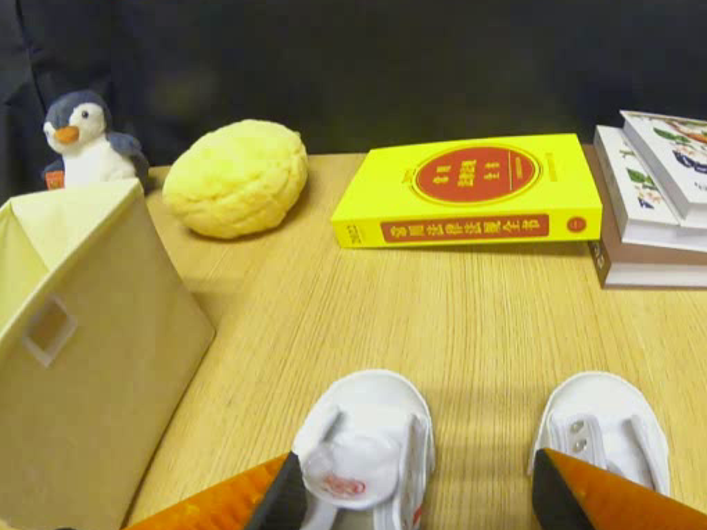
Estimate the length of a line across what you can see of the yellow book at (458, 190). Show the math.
Actual size: about 25.6 cm
Edges: (344, 194), (597, 186)
Size in pixels = sqrt((597 - 344)^2 + (194 - 186)^2) = 253 px
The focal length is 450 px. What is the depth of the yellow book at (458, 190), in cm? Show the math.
Depth = focal length * actual size / size in pixels = 450 * 25.6 / 253 = 45.5 cm
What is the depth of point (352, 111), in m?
0.655
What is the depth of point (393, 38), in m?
0.560
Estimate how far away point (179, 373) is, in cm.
31.1
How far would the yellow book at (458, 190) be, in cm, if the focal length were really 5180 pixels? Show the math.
Depth = focal length * actual size / size in pixels = 5180 * 25.6 / 253 = 524.1 cm
